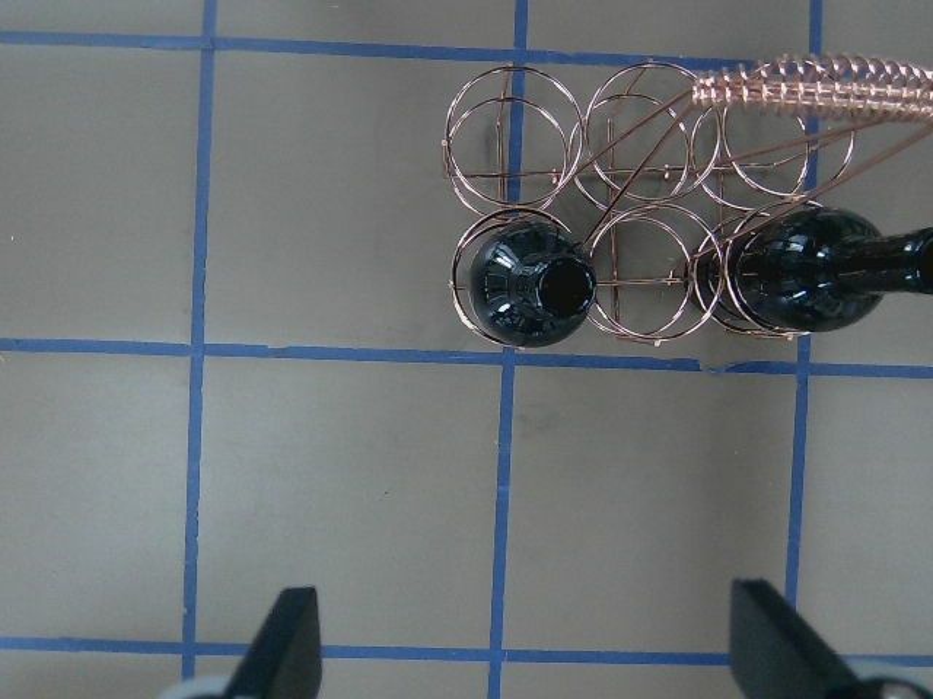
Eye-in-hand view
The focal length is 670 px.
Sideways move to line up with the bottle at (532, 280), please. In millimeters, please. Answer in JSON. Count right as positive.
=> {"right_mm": 15}
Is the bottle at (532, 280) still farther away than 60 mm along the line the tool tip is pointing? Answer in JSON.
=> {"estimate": true}
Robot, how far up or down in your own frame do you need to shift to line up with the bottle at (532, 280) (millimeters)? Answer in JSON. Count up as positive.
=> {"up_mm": 76}
